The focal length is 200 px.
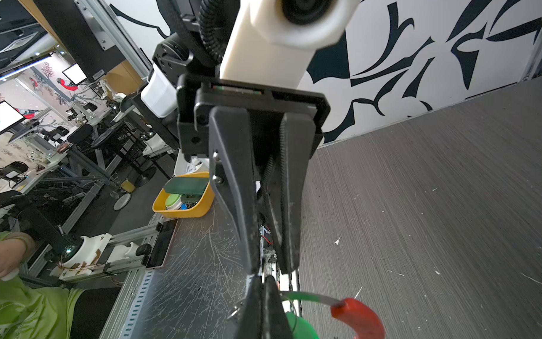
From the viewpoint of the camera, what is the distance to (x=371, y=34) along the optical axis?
542 mm

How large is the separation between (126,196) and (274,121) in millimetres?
3150

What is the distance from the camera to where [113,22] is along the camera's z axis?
498 millimetres

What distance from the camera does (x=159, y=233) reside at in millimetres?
704

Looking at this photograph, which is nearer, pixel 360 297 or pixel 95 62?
pixel 360 297

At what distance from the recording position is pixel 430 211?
44.2 cm

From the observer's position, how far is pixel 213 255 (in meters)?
0.569

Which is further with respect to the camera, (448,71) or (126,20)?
(448,71)

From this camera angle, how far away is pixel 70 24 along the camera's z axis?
0.496m

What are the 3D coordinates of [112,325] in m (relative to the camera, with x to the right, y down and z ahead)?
(-0.453, 0.418, 0.543)

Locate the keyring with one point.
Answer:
[311, 297]

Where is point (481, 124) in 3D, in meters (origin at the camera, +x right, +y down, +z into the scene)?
(0.531, -0.106, 0.531)

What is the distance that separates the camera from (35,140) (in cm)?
209.3

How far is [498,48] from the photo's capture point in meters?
0.571

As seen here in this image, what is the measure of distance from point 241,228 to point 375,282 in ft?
1.354

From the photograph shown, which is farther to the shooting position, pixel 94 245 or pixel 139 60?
pixel 94 245

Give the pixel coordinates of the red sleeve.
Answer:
[358,322]

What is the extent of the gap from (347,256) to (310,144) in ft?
1.330

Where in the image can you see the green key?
(301,329)

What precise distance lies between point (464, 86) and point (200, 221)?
92.7 cm
